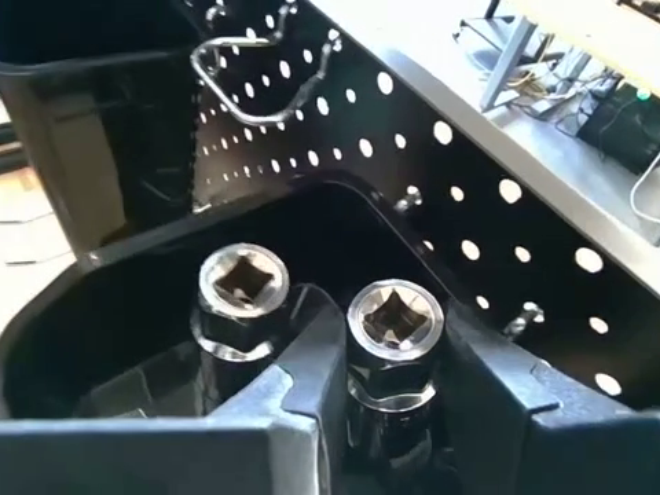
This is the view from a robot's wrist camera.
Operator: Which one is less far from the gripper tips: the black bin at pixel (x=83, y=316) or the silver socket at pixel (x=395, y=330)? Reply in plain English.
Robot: The silver socket is the nearer one.
